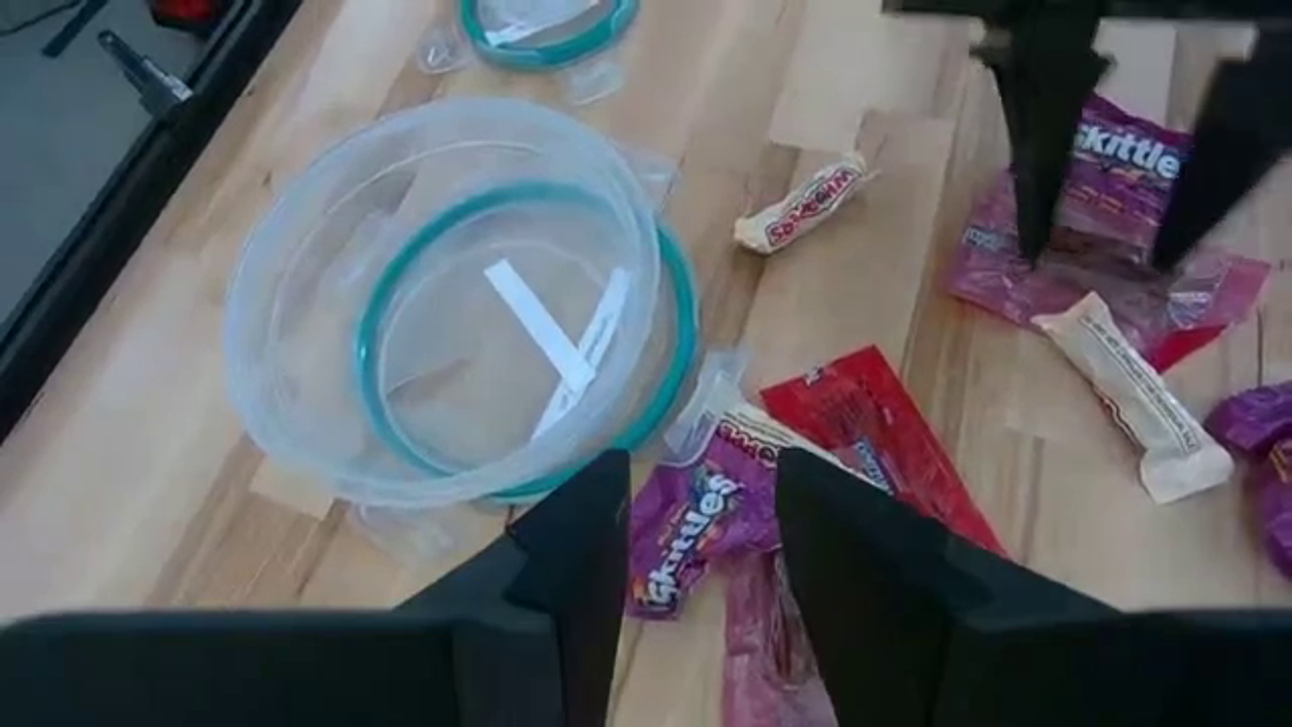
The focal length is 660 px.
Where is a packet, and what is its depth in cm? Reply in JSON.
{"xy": [1186, 465], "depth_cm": 25.3}
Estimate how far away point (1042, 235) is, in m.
0.243
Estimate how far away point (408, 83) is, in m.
0.387
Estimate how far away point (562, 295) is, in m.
0.321
